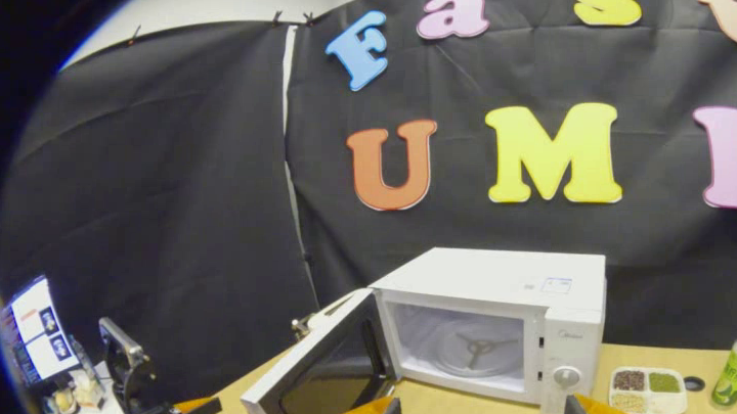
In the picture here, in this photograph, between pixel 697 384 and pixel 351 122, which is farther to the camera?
pixel 351 122

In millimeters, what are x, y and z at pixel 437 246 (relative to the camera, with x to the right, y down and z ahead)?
(209, 137, 968)

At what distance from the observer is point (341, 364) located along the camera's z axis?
497 millimetres

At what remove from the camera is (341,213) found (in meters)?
1.18

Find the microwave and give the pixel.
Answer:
[510,319]

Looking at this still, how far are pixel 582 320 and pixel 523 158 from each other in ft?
1.90

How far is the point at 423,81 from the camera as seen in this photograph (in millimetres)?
942

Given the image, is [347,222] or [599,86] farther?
[347,222]

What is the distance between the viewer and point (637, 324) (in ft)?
1.90

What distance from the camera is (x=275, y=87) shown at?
1185mm

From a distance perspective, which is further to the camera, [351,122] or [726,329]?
[351,122]

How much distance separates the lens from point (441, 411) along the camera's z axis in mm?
496

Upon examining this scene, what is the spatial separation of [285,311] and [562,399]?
102.6 cm

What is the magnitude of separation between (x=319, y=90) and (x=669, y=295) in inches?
54.47

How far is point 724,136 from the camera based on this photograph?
41.5 centimetres

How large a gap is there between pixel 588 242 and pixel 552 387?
0.48 metres

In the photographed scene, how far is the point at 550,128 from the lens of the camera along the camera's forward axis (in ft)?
2.46

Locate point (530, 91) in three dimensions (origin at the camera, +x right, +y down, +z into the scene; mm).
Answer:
(403, -385, 772)
